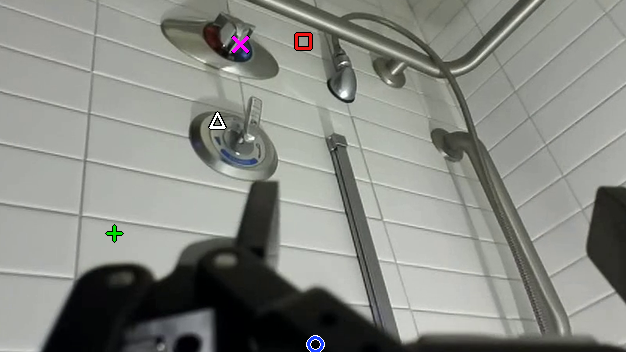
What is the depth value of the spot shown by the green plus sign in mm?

639 mm.

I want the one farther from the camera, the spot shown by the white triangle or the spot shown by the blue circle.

The spot shown by the white triangle.

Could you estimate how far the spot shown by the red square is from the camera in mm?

1105 mm.

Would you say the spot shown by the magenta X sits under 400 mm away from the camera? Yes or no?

No.

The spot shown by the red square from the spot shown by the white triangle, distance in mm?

362 mm.

